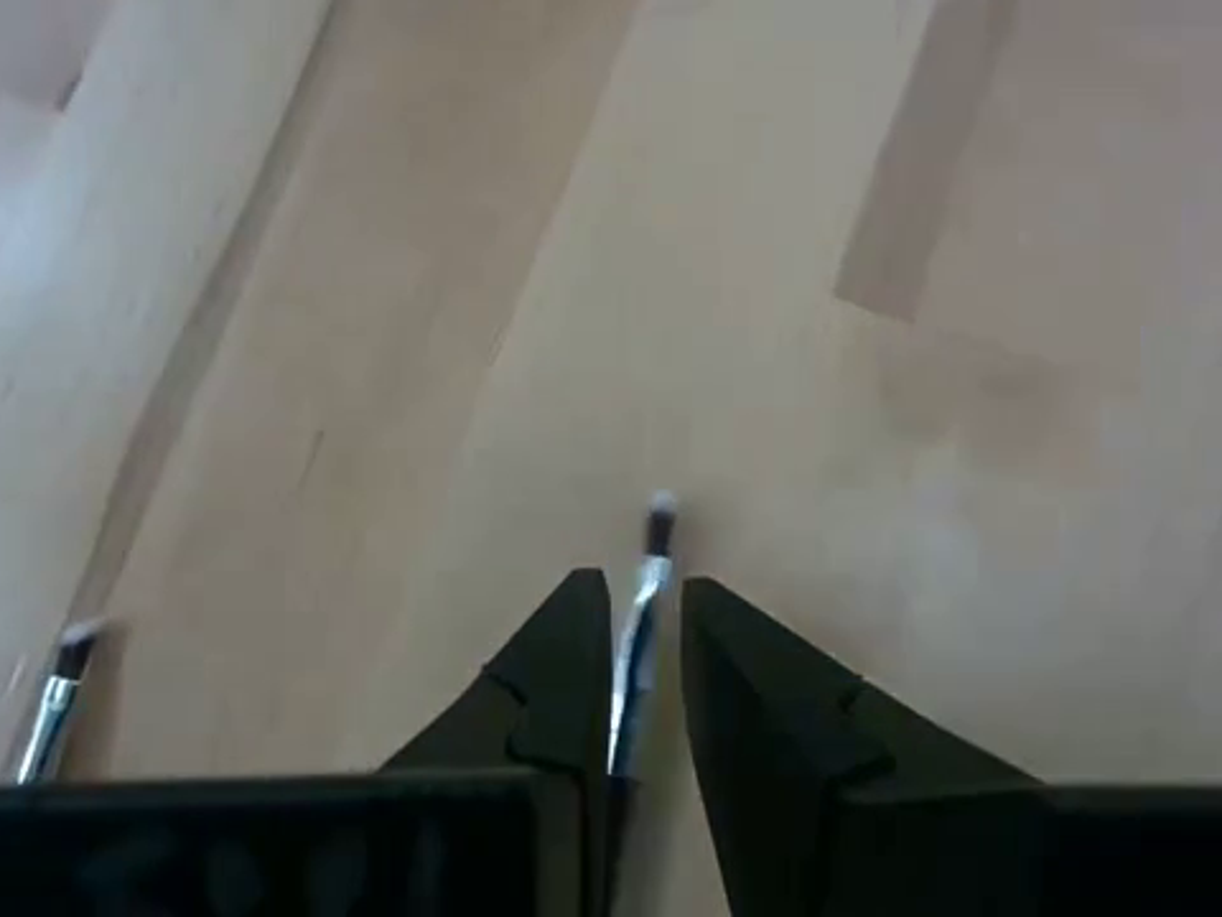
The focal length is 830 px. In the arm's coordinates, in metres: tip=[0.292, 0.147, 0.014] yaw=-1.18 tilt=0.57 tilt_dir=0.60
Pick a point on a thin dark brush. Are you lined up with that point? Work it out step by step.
Thin dark brush: pixel (642, 630)
Going straight down, the gripper lands at: (656, 612)
Offset right in the picture ≈ -0.002 m
Offset up in the picture ≈ -0.002 m
Picture right, in the arm's axes = (cos(yaw), sin(yaw)) = (cos(-1.18), sin(-1.18)) = (0.381, -0.925)
Picture up, in the arm's axes = (-sin(yaw), cos(yaw)) = (0.925, 0.381)
Move = offset right * picture right + offset up * picture up = -0.002 * (0.381, -0.925) + (-0.002) * (0.925, 0.381) = (-0.003, 0.001) m
New position = tip + move = (0.292, 0.147) + (-0.003, 0.001) = (0.289, 0.148) m
Distance to move = sqrt((-0.003)^2 + 0.001^2) = 0.003 m
Lined up (within 0.02 m)? 0.003 < 0.02, so yes
